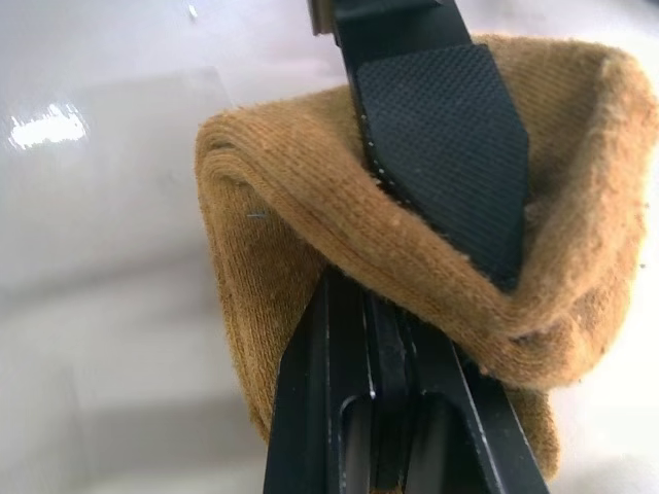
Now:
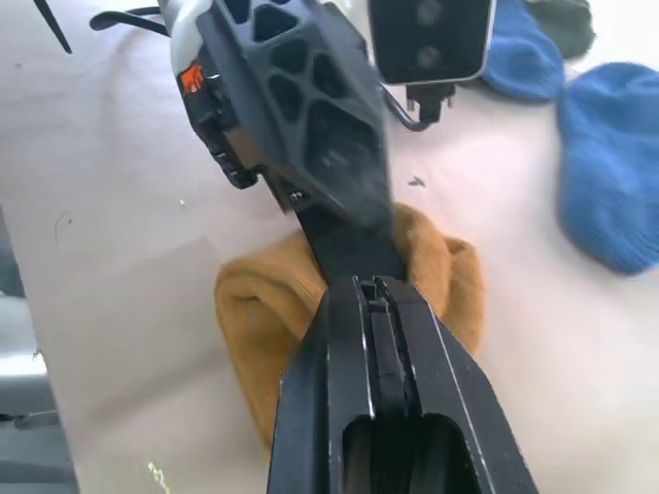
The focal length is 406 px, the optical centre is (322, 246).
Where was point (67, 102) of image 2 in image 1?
out of view
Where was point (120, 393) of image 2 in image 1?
[42, 294]
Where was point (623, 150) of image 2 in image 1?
out of view
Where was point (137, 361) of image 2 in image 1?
[76, 254]
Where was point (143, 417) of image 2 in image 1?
[67, 336]
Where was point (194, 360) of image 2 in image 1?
[158, 273]
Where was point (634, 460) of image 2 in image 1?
out of view
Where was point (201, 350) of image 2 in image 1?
[172, 261]
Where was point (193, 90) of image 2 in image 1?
out of view
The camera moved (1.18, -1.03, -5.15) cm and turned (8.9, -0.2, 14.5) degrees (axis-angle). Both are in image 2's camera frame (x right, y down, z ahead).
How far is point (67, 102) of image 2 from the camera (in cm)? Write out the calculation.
Match in image 1: out of view, so can't triangulate
Depth: about 23.5 cm
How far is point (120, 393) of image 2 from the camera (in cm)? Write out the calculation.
Match in image 1: (42, 294)
Lens distortion: small
With the camera's turn undone = (42, 294) rotated by (-8.9, 0.2, -14.5) degrees = (61, 431)
Parallax in x = 61 - 120 = -59 px
Pixels from centre = 61 - 322 = -261 px
Depth = (focal length * move right - pixels from centre * move ahead) / parallax = (406 * 1.18 - (-261) * (-5.15)) / (-59) = (479.08 - 1344.15) / (-59) = -865.07 / (-59) = 14.7 cm
